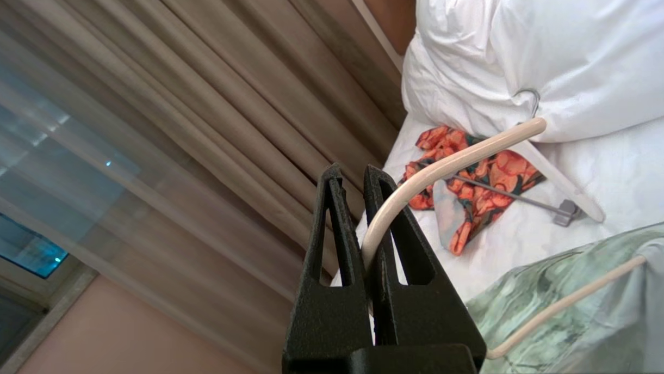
[INFO] the point at (x=192, y=208) vs the point at (x=319, y=26) closest: point at (x=192, y=208)
[INFO] the point at (x=515, y=161) depth value (centimetres): 78
[INFO] the point at (x=104, y=23) range from camera (centimetres): 126
[INFO] depth reading for the point at (x=494, y=222) (centimetres): 76
